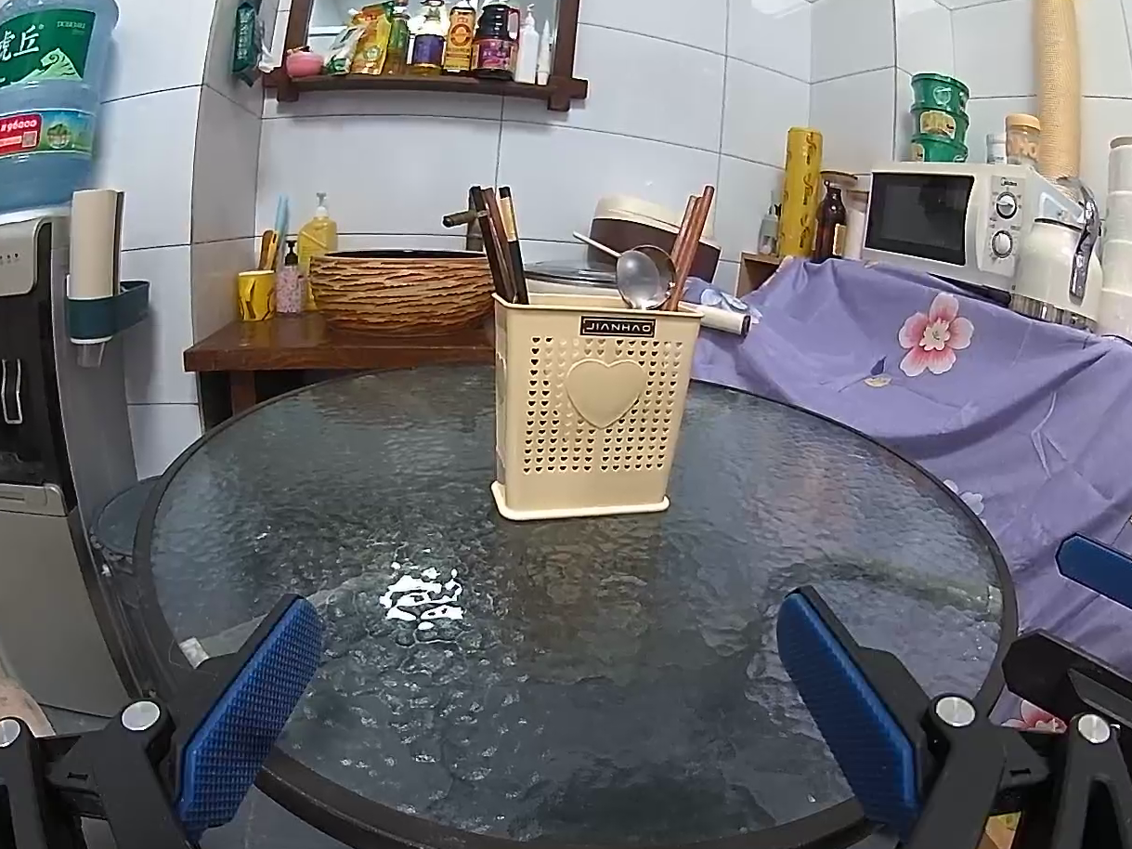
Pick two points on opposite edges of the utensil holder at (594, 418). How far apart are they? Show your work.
True size ≈ 13.9 cm
Edge pixels: (496, 406), (684, 409)
Size in pixels = √((684 - 496)² + (409 - 406)²) = 188 px
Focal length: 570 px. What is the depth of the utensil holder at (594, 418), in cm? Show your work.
Depth = focal length · true size / size in pixels = 570 · 13.9 / 188 = 42.1 cm
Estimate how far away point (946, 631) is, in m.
0.299
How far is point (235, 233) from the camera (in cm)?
106.0
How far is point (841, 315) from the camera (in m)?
1.060
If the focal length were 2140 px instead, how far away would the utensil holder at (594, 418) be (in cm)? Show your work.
Depth = focal length · true size / size in pixels = 2140 · 13.9 / 188 = 158.2 cm
